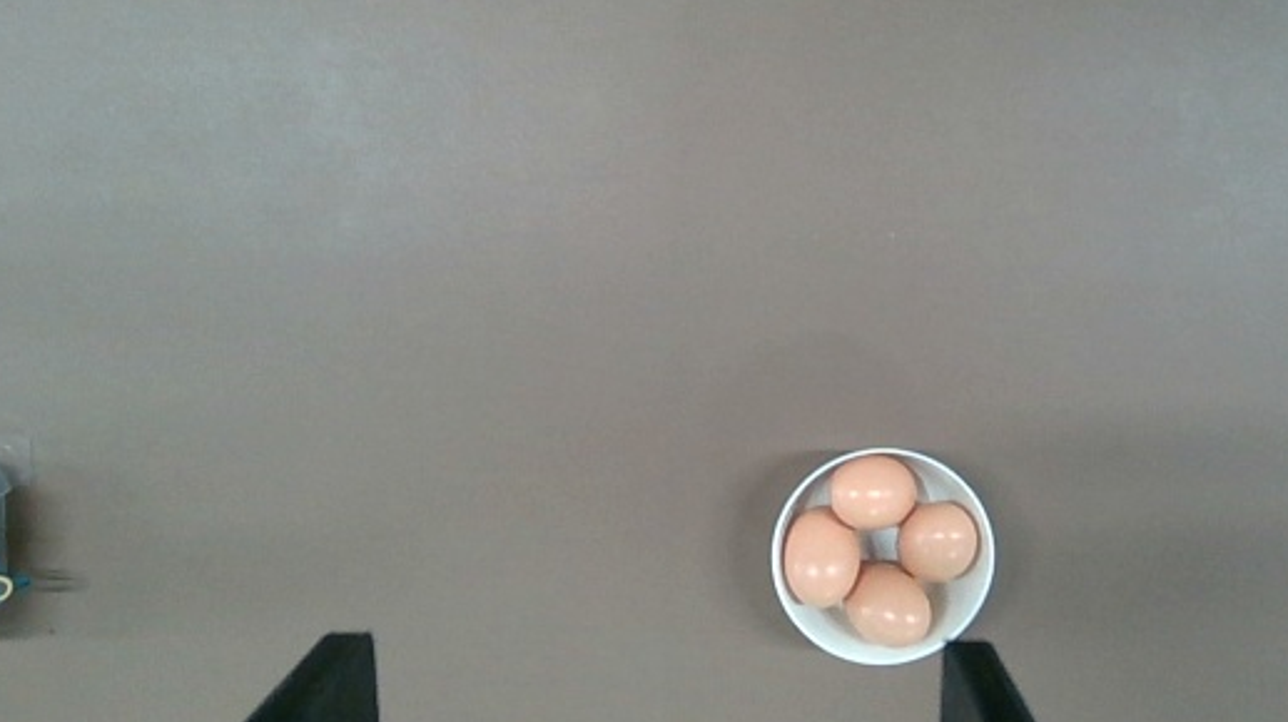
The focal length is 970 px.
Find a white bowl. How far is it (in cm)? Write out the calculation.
Position in the image: (955, 603)
Opposite edges: (771, 556), (995, 556)
Apparent size = 995 - 771 = 224 px
Physical size ≈ 12.1 cm
Depth = focal length * physical size / apparent size = 970 * 12.1 / 224 = 52.4 cm
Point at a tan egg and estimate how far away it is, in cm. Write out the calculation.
Position in the image: (888, 606)
Opposite edges: (852, 588), (927, 626)
Apparent size = sqrt((927 - 852)^2 + (626 - 588)^2) = 84 px
Physical size ≈ 4.4 cm
Depth = focal length * physical size / apparent size = 970 * 4.4 / 84 = 50.8 cm
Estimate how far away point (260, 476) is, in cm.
56.3
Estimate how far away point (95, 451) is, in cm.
56.3
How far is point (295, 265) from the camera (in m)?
0.552
